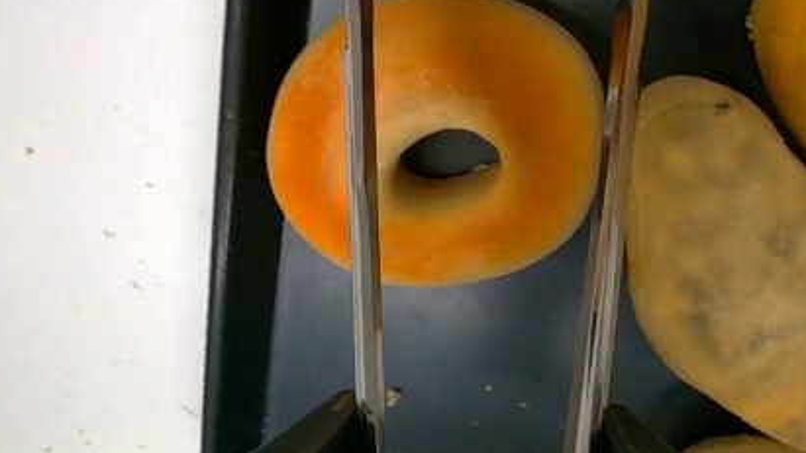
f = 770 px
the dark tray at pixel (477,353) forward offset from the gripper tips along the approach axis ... 0.086m.
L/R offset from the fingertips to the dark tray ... 0.006m to the left.
